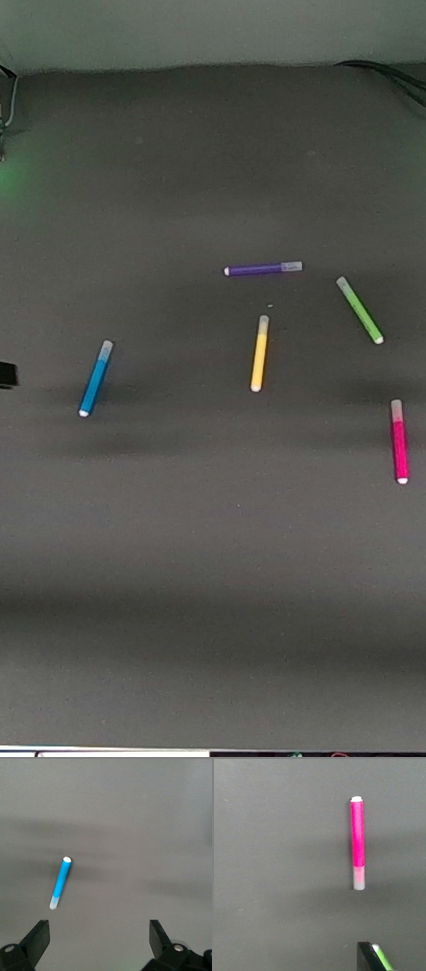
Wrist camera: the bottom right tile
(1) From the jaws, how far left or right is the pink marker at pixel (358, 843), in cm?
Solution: right by 8.9
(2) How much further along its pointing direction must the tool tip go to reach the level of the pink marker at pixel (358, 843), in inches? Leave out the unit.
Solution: 7.7
